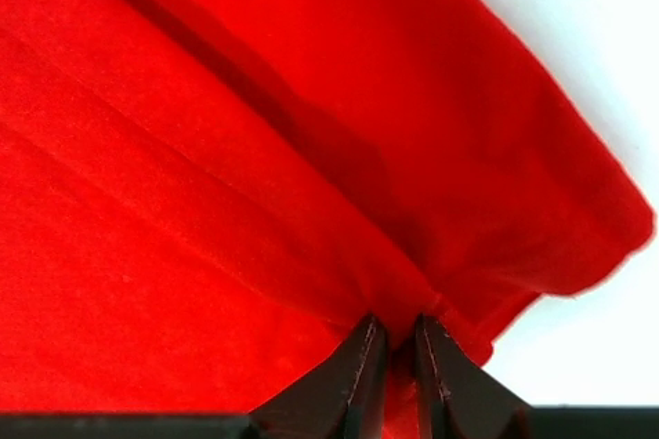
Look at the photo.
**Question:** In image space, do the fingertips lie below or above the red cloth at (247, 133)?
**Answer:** The fingertips appear below the red cloth at (247, 133) in the 2D image.

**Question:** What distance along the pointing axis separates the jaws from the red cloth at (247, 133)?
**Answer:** To be level with the red cloth at (247, 133), the gripper must still advance 0.022 metres.

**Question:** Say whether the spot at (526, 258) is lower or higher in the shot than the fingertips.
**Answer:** The spot at (526, 258) is higher in the shot.

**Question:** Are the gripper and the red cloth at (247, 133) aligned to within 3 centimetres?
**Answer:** no

